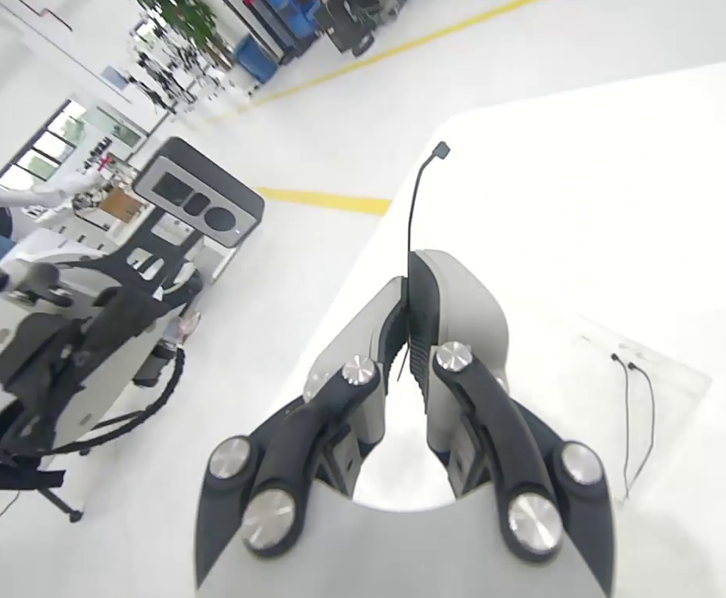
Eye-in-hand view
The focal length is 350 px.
Euclidean distance pixel (x=37, y=586) to pixel (x=305, y=84) (m) = 4.36
pixel (x=37, y=586) depth beyond pixel (x=597, y=16) (m) = 0.81
pixel (x=407, y=16) to pixel (x=213, y=355) dist (m) = 3.20
pixel (x=621, y=167) range from camera (m) = 0.30
pixel (x=407, y=16) z distance from camera (m) = 2.90
pixel (x=305, y=84) depth (m) = 3.82
